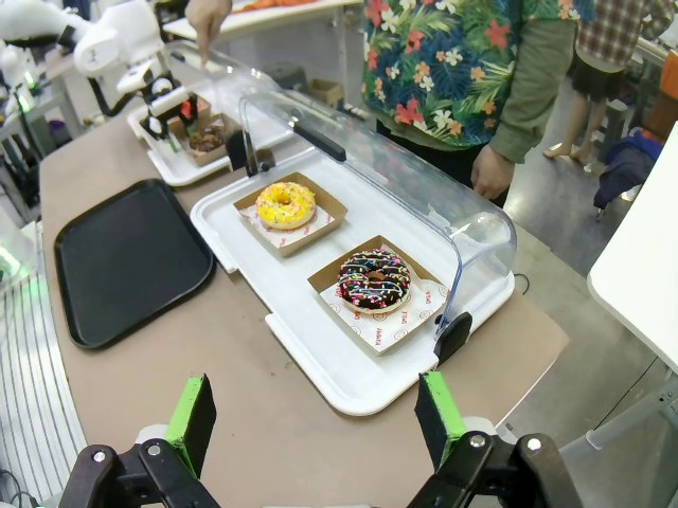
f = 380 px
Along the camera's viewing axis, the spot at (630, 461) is 87.7 centimeters out.
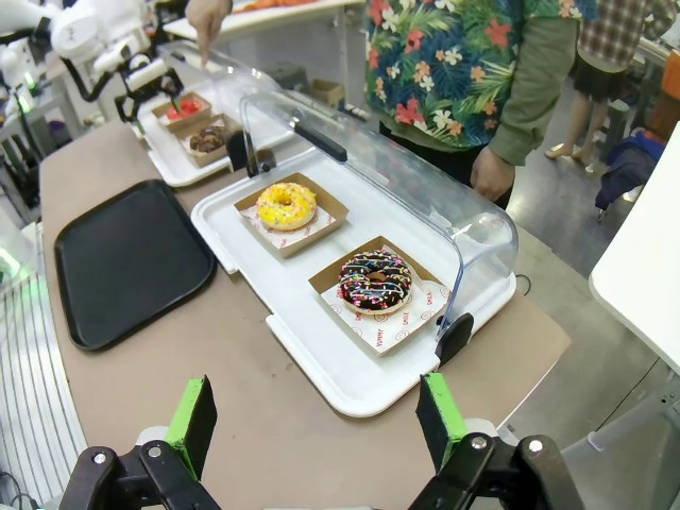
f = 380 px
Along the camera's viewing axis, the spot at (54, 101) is 189.9 centimeters out.
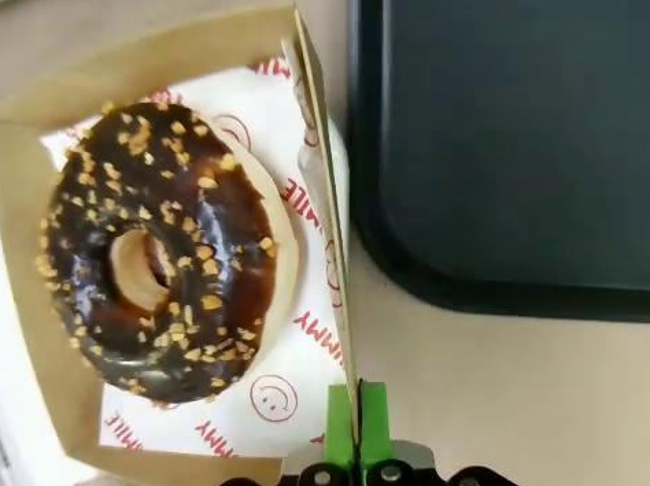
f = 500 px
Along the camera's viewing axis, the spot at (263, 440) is 17.3 centimeters out.
